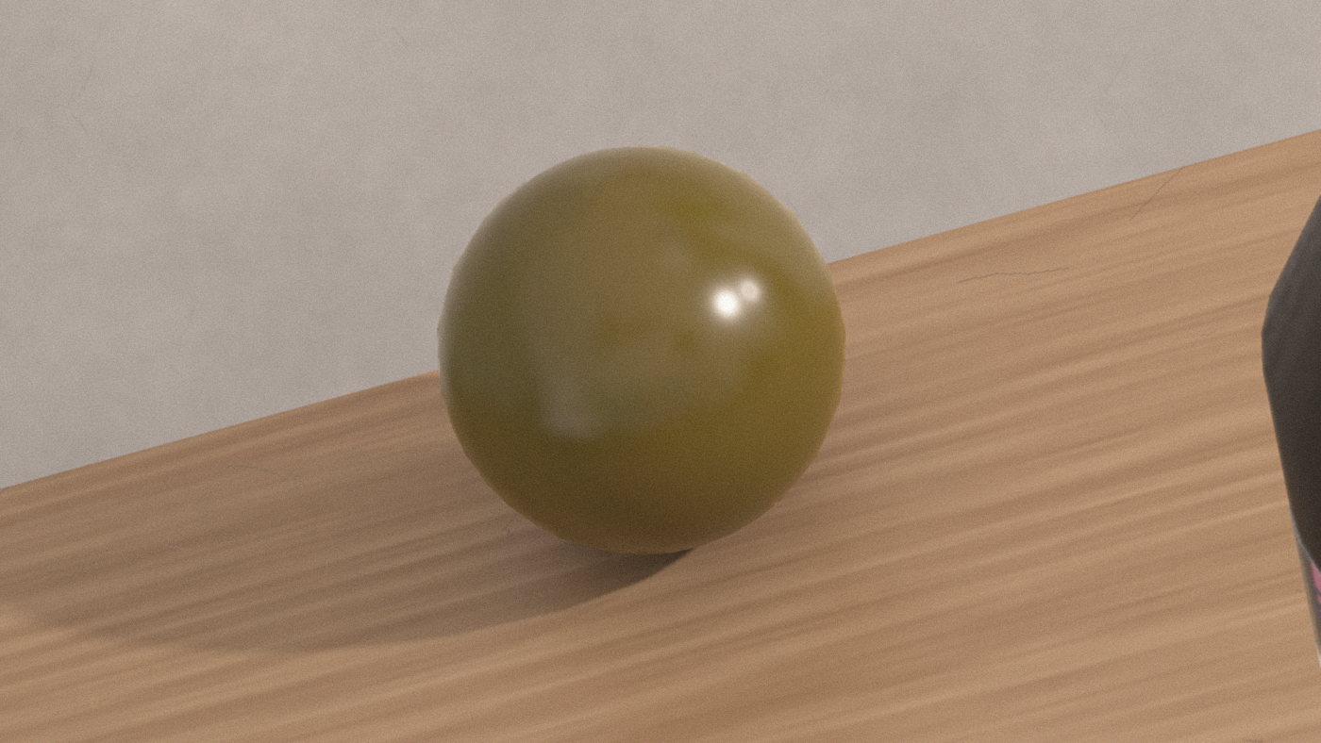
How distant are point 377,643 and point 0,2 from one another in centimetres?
33.5

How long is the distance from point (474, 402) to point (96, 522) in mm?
86

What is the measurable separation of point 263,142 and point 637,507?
374 mm

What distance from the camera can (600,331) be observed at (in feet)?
2.050

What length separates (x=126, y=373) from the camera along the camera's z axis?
3.363 feet

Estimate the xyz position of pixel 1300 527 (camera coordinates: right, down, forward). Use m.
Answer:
(0.064, 0.016, 0.469)

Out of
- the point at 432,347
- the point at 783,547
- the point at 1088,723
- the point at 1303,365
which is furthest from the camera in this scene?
the point at 432,347

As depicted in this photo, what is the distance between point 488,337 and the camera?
63.3cm

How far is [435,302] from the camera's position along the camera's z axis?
1.025 m

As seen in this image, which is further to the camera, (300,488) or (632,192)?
(300,488)

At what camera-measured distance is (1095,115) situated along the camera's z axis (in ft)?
3.339

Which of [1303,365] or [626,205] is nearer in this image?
[1303,365]

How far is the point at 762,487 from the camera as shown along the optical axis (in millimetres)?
640

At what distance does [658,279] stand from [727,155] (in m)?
0.387

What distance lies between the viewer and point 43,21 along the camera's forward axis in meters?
0.967

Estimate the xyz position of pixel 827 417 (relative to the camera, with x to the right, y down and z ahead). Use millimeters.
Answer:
(23, 6, 645)

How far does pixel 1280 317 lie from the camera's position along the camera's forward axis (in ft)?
1.518
